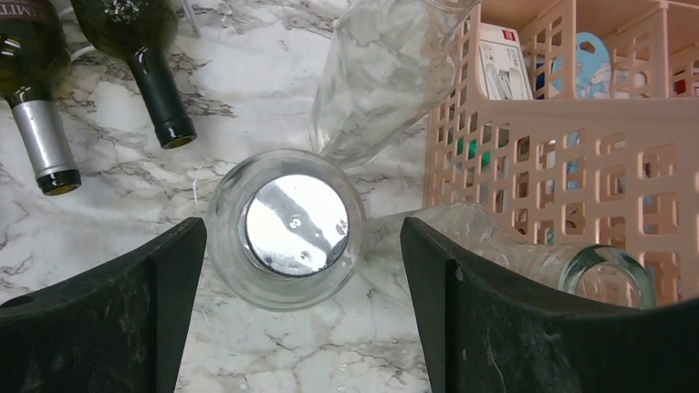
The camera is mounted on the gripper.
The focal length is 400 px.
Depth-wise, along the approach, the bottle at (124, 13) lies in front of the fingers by 20.2 cm.
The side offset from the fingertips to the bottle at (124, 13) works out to 14.1 cm to the left.
